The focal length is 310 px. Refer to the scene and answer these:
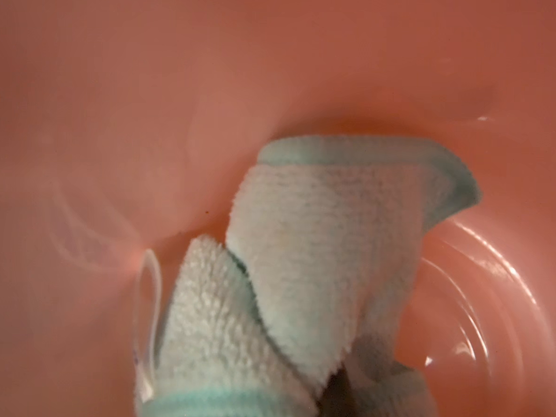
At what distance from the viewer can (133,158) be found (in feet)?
0.276

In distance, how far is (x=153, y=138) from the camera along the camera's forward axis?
8.1 cm

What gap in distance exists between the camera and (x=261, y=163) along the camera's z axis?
0.079 m

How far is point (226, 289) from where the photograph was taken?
0.071 m

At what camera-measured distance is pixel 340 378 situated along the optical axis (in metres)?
0.071

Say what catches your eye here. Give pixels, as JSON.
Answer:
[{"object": "mint cloth", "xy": [325, 257]}]

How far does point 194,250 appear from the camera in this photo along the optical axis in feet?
0.251

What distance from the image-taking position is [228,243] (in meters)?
0.078
